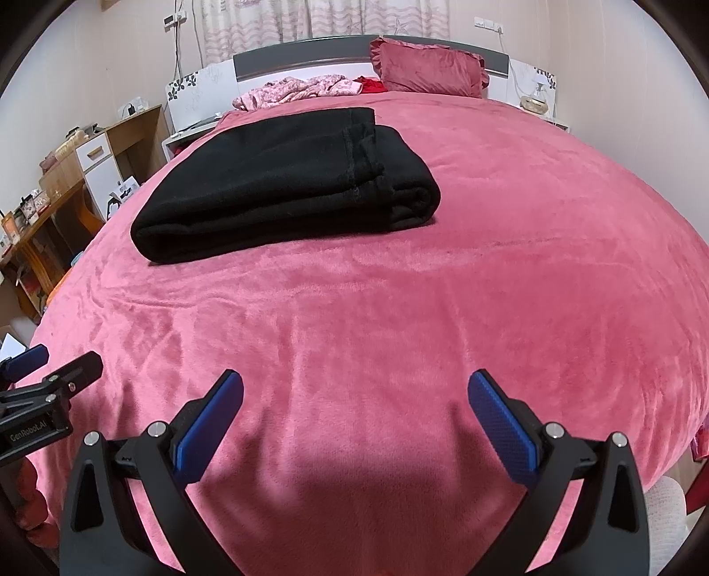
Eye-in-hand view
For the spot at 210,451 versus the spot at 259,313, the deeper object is the spot at 259,313.
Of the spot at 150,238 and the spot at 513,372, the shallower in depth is the spot at 513,372.
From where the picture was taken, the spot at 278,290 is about 20 cm away.
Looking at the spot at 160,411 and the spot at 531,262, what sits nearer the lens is the spot at 160,411.
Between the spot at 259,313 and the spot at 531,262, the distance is 23 cm.
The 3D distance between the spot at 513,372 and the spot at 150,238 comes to 31 cm.
